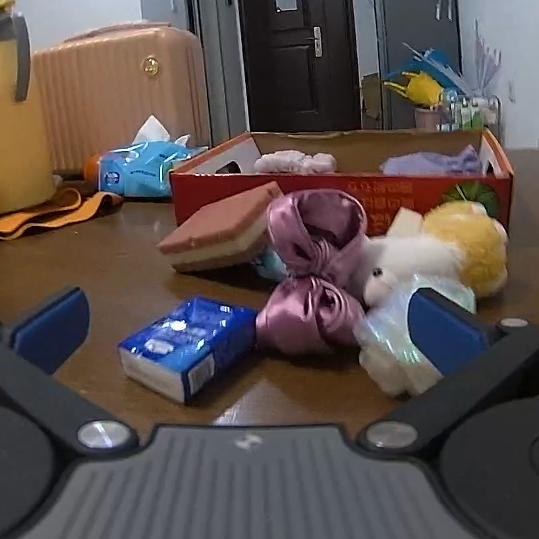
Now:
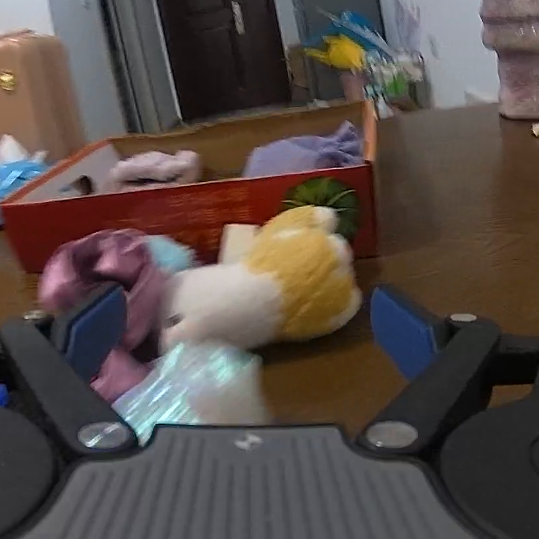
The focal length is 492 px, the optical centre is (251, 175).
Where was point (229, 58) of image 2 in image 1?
[304, 79]
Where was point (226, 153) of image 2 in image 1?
[359, 160]
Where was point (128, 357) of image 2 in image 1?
[352, 298]
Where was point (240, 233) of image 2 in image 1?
[409, 216]
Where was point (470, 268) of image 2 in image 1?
out of view
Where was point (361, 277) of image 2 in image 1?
hidden
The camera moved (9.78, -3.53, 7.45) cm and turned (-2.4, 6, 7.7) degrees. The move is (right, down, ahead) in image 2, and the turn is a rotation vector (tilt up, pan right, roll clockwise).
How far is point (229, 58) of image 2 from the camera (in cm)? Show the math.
Same point in image 1: (304, 79)
Lens distortion: small
Corrected for the turn = (304, 79) rotated by (2.4, -6, -7.7) degrees = (238, 55)
Parallax in x = 238 − 229 = 9 px, too small to triangulate
Depth ≈ 481.6 cm
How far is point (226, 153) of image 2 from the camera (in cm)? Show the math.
Same point in image 1: (359, 160)
Lens distortion: small
Corrected for the turn = (359, 160) rotated by (2.4, -6, -7.7) degrees = (302, 129)
Parallax in x = 302 − 226 = 76 px
Pixels from centre = 302 − 251 = 51 px
Depth = (focal length × move right − pixels from centre × move ahead) ÷ parallax = (492 × 9.78 − 51 × 7.45) ÷ 76 = (4811.76 − 379.95) ÷ 76 = 4431.81 ÷ 76 = 58.3 cm
